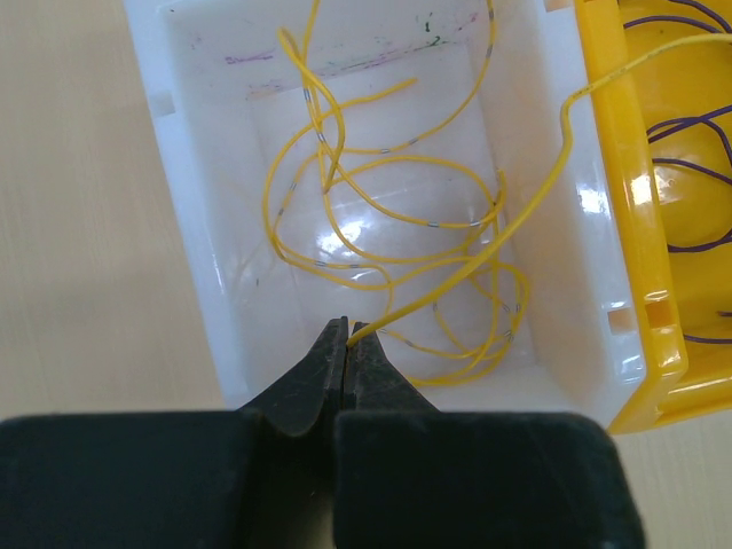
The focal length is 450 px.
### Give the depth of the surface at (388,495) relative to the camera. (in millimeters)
31 millimeters

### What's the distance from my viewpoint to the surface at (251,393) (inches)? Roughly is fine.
5 inches

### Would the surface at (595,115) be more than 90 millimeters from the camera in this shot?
Yes

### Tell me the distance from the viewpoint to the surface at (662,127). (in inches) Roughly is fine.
7 inches

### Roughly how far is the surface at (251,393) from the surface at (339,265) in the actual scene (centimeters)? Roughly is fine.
8 centimeters

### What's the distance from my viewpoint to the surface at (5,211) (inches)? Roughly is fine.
8 inches

